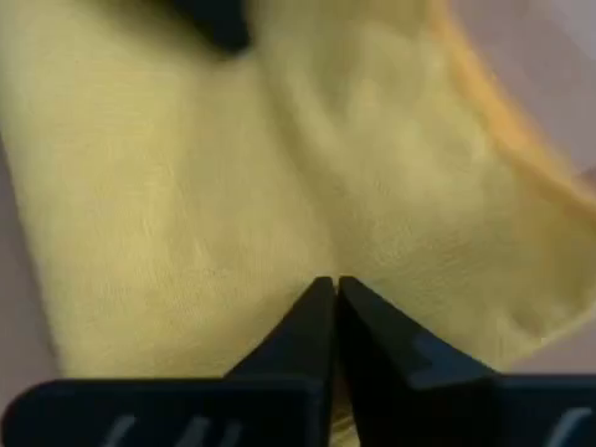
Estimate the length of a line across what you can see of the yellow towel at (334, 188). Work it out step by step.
True size: about 17.0 cm
Opposite edges: (15, 188), (584, 188)
Size in the image = 584 - 15 = 569 px
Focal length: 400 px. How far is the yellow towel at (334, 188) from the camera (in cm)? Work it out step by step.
Distance from the camera = focal length * true size / size in the image = 400 * 17.0 / 569 = 12.0 cm
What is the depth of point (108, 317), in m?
0.12
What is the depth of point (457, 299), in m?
0.11
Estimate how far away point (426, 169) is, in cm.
11.7
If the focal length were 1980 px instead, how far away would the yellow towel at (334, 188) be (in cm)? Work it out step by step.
Distance from the camera = focal length * true size / size in the image = 1980 * 17.0 / 569 = 59.2 cm
